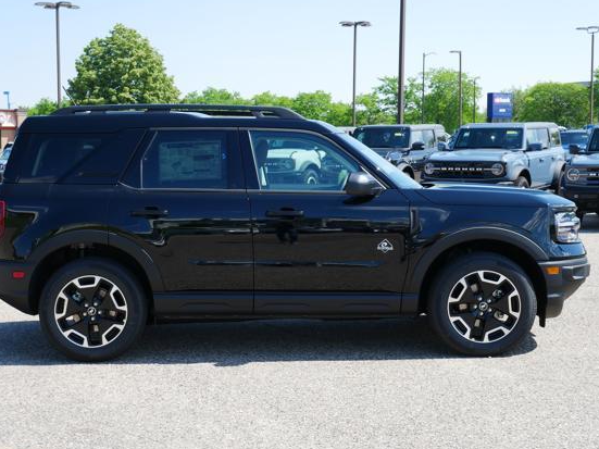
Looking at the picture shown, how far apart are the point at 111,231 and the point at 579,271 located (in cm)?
337

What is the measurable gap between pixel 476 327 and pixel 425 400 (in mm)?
1230

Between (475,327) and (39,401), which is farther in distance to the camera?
(475,327)

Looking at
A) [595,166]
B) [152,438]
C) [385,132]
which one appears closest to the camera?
[152,438]

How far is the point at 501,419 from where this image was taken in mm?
4745

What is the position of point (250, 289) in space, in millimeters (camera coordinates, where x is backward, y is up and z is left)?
(-6077, -460, 345)

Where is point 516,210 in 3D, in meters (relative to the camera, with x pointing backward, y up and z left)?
(-6.17, 0.10, -1.55)

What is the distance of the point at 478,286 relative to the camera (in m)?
6.14

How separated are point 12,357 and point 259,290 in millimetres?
1876

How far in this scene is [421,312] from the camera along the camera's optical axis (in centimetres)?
635

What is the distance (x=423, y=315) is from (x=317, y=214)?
2039 mm

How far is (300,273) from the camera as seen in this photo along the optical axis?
6.06 meters

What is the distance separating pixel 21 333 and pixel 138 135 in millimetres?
2064

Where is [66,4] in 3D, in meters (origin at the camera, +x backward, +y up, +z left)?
(-39.69, 10.12, 10.72)

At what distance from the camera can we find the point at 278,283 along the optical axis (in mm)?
6071

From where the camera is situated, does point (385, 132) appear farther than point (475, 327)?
Yes

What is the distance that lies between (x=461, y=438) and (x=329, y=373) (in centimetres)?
147

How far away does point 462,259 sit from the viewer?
6157mm

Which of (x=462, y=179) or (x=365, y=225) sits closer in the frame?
(x=365, y=225)

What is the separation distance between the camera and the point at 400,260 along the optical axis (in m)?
6.08

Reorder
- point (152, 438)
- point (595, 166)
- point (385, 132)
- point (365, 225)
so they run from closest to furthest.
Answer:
point (152, 438) → point (365, 225) → point (595, 166) → point (385, 132)

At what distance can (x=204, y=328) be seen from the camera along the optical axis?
726cm

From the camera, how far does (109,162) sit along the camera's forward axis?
20.3 feet
